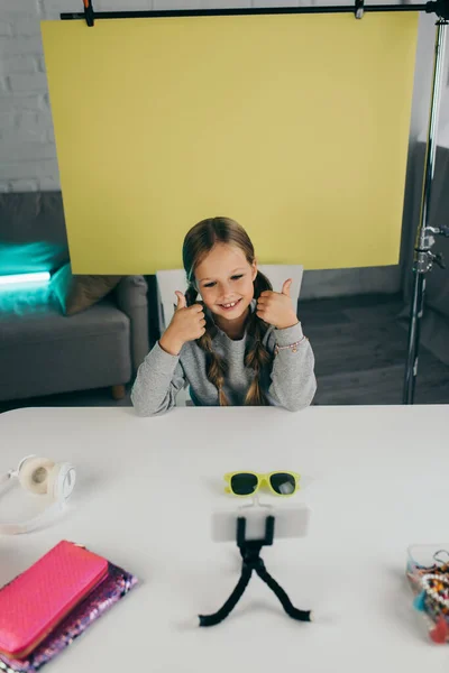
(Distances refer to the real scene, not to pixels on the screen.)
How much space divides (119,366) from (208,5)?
180cm

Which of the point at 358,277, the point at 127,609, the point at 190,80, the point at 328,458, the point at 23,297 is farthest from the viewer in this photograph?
the point at 358,277

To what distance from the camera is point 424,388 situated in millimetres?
2537

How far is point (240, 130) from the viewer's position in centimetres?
134

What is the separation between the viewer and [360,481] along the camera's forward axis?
101cm

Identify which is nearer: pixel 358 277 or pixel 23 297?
pixel 23 297

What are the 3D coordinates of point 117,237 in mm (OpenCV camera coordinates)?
(-248, -230, 1408)

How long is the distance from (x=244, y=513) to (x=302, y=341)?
50 cm

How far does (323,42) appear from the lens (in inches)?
50.0

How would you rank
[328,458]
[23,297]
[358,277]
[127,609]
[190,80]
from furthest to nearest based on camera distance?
[358,277]
[23,297]
[190,80]
[328,458]
[127,609]

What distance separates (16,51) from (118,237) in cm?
182

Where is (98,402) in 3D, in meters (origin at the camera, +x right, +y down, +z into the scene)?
(-0.51, 0.27, 2.48)

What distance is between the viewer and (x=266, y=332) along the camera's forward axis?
1344 millimetres

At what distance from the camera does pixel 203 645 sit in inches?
28.4

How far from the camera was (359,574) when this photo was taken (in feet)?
2.69

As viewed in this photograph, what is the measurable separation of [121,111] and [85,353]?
1.24 meters

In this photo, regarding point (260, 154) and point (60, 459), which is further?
point (260, 154)

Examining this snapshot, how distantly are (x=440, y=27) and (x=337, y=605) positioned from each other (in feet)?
3.64

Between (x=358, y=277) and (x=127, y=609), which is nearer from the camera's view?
(x=127, y=609)

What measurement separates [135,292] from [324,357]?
0.99 metres

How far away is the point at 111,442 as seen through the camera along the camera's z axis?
1.14 metres

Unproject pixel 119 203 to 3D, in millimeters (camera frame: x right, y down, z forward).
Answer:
(-238, -302, 1381)

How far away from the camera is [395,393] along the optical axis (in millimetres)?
2516
